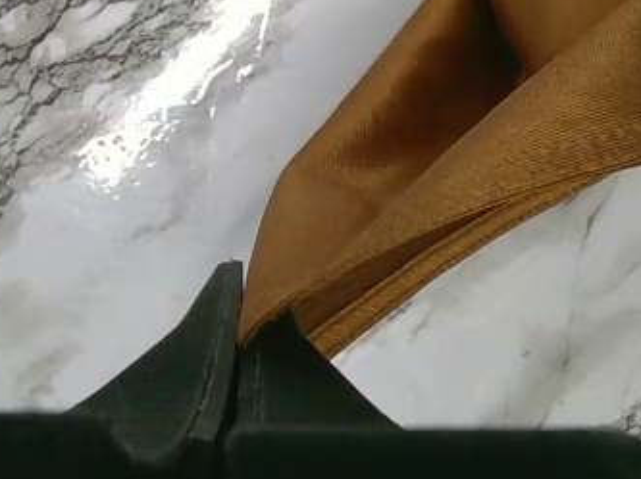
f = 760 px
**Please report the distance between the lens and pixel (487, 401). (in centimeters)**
Approximately 28.6 cm

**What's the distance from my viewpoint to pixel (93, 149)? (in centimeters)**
Approximately 25.9 cm

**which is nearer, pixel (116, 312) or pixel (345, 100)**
Pixel (345, 100)

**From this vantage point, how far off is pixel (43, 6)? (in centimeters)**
Approximately 24.5 cm

